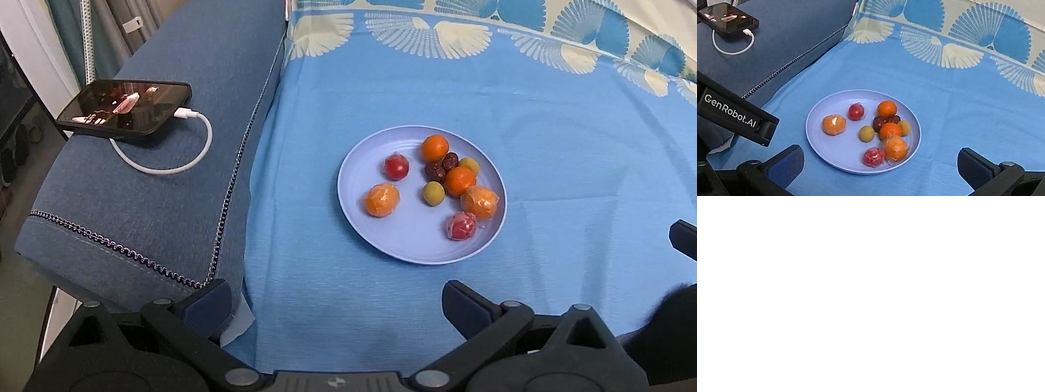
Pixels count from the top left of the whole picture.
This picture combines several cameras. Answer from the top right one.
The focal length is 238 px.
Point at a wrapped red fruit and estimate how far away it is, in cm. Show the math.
Pixel: (874, 156)
Endpoints: (864, 153), (883, 160)
Apparent span = sqrt((883 - 864)**2 + (160 - 153)**2) = 20 px
Real span ~ 3.1 cm
Distance = focal length * real span / apparent span = 238 * 3.1 / 20 = 36.9 cm
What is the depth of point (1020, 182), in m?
0.077
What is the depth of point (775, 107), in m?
0.419
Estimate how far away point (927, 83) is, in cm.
56.2
